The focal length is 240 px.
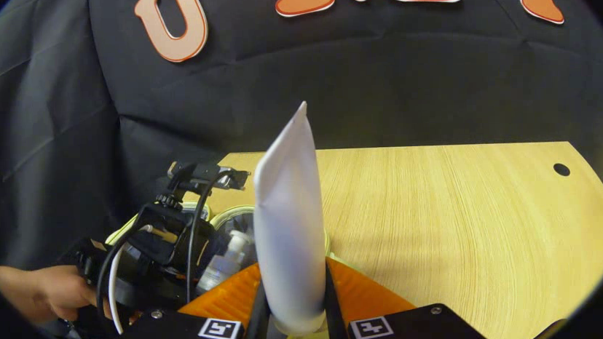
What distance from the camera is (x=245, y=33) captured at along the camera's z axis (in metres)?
0.428

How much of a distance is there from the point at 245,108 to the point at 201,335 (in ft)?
1.960

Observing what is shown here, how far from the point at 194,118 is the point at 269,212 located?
67.5cm

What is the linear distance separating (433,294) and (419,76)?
443 millimetres

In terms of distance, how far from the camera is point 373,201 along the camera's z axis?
1.414 feet

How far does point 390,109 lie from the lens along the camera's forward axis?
1.638 ft

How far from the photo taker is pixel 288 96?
53.6 cm

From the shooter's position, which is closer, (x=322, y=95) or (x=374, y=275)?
(x=374, y=275)

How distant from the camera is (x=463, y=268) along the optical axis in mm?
258

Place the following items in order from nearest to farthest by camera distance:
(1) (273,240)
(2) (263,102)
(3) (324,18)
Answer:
(1) (273,240)
(3) (324,18)
(2) (263,102)

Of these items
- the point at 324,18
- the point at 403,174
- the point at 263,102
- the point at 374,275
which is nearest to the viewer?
the point at 374,275

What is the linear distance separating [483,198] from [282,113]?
19.75 inches

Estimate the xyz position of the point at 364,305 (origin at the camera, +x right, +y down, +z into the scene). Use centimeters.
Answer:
(2.8, 6.6, 8.6)

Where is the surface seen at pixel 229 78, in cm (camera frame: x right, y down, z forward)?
(-17.1, -25.3, 53.0)

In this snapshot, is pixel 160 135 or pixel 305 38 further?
pixel 160 135

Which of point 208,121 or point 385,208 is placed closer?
point 385,208

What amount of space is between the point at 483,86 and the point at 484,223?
32.4cm

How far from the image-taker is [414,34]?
1.147ft

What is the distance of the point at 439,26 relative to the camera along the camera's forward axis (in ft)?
1.044

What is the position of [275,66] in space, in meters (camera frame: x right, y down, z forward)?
(-0.053, -0.257, 0.481)

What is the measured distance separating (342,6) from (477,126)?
424mm

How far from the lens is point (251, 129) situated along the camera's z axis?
2.119ft

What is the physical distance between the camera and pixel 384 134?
0.555 m
